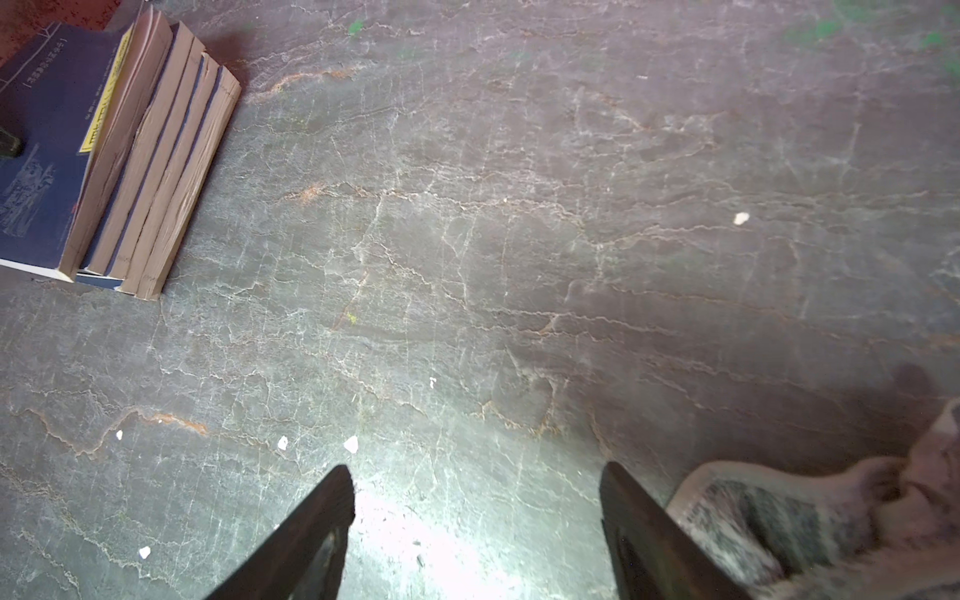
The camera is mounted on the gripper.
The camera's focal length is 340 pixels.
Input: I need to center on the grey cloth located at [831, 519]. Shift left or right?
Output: I'd say right.
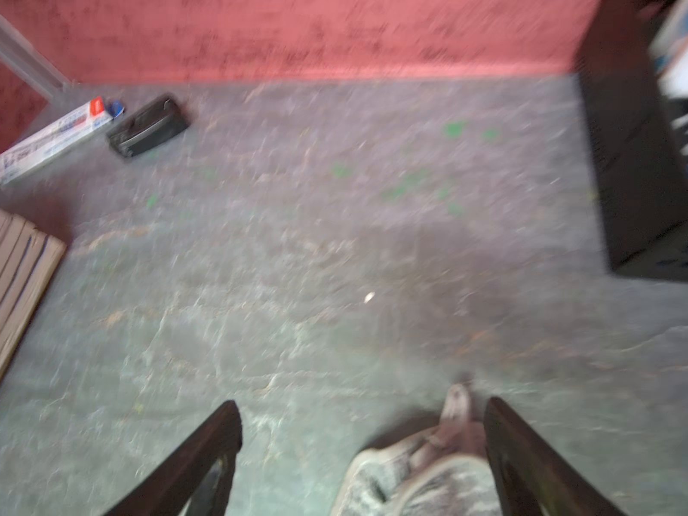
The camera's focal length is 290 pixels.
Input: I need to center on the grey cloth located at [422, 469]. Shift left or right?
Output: I'd say right.
